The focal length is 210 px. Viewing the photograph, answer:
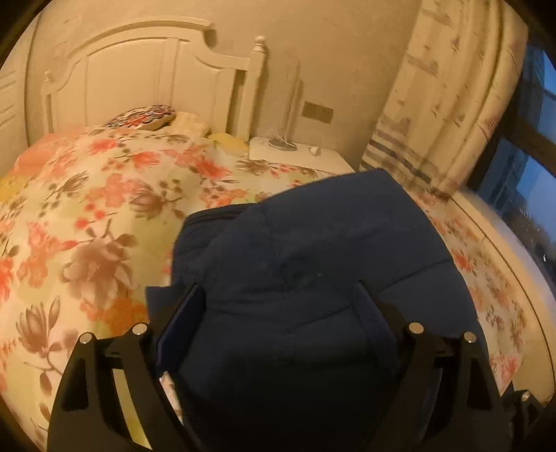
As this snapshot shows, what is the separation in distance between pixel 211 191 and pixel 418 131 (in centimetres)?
92.9

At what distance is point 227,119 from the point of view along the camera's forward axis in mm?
978

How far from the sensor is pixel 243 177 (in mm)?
389

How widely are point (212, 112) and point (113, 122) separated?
500 mm

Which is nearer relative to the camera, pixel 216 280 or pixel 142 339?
pixel 142 339

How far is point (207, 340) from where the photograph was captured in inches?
4.05

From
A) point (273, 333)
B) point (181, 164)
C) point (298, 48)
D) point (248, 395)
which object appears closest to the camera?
point (248, 395)

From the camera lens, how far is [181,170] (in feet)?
1.036

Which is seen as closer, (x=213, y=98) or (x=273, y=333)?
(x=273, y=333)

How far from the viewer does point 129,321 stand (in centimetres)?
14.1

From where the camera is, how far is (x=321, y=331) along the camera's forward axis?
4.23 inches

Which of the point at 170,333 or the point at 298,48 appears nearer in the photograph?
the point at 170,333

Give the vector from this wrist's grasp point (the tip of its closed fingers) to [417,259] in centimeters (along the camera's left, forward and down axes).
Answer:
(-10.3, 0.2, -1.3)

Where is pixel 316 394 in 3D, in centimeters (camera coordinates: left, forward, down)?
(-2.0, 8.4, 8.2)

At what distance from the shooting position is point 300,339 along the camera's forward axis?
4.15 inches

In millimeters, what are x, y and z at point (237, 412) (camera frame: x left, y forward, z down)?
(19, 76, 90)

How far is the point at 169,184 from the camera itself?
279 millimetres

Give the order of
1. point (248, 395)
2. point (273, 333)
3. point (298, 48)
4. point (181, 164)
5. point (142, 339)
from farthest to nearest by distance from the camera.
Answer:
point (298, 48), point (181, 164), point (273, 333), point (248, 395), point (142, 339)

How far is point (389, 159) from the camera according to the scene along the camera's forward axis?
2.868ft

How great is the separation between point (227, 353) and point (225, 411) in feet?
0.110

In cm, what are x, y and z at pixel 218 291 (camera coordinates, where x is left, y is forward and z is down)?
(3.6, 12.4, 3.8)

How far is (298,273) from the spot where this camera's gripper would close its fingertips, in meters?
0.016

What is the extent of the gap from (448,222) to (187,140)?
28.14 inches

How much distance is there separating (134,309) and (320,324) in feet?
0.516

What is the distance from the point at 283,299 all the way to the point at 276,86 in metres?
1.104

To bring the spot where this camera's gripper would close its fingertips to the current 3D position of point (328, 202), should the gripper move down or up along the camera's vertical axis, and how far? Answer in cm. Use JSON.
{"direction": "up", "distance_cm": 5.7}

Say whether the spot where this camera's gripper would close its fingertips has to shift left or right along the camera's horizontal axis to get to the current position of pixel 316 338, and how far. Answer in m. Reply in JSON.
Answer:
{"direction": "right", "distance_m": 0.022}
